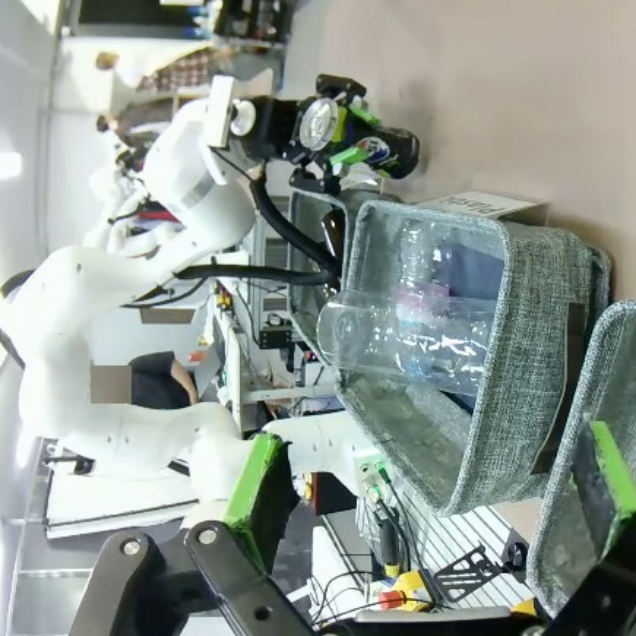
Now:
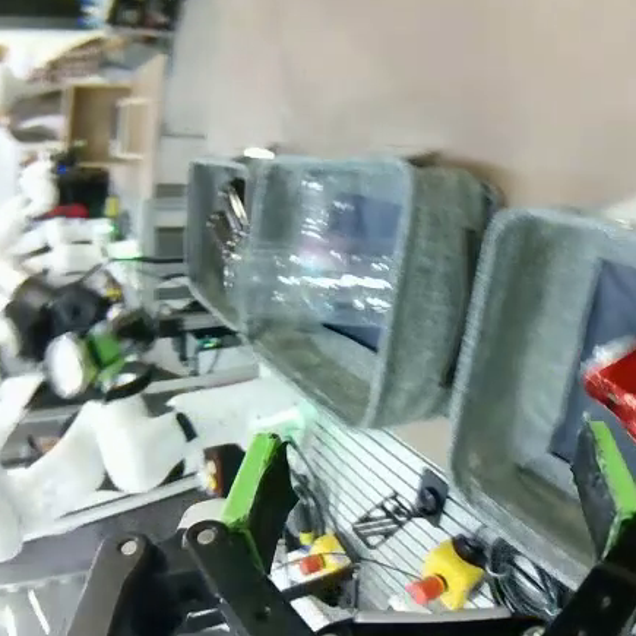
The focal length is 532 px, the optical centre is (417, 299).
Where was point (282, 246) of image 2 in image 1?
[379, 296]
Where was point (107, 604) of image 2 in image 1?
on the gripper
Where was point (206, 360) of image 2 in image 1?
[312, 372]
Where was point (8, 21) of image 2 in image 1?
[117, 29]
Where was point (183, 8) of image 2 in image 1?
[294, 20]
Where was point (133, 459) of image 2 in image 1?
[221, 483]
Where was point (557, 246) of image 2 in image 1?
out of view
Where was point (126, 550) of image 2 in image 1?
on the gripper
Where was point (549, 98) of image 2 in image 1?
out of view
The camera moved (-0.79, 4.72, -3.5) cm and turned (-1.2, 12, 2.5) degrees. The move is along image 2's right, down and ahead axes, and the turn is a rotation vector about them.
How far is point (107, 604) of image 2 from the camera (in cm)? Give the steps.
Match in image 1: it moves with the camera, so can't triangulate
Depth ≈ 7.0 cm
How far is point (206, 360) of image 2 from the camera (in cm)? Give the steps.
Match in image 1: (312, 372)
Lens distortion: too large to triangulate
Depth ≈ 255.1 cm
